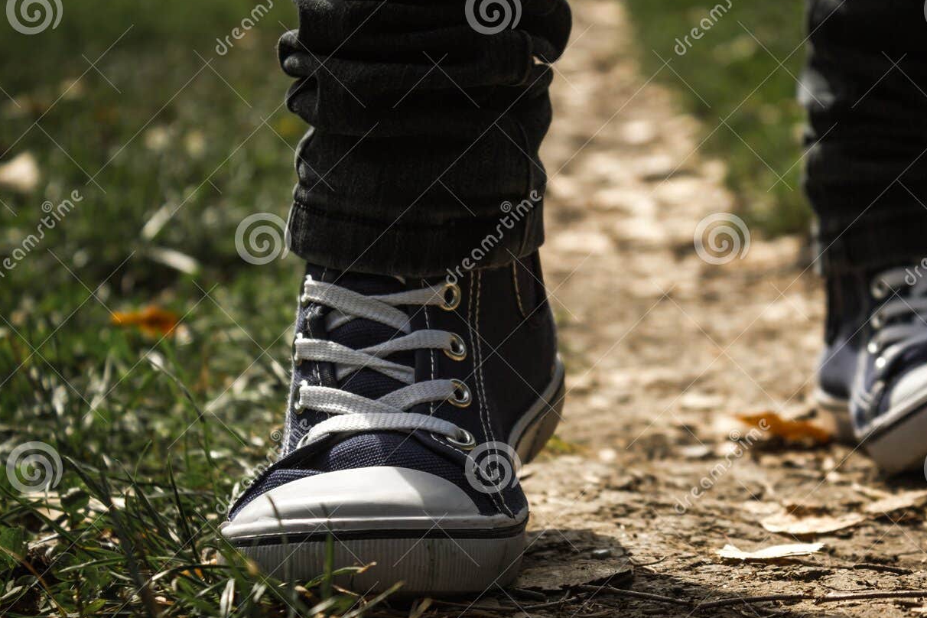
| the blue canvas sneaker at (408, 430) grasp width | 8.9 cm |
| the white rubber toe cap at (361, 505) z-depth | 51.6 cm |
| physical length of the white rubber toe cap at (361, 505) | 9.2 cm |
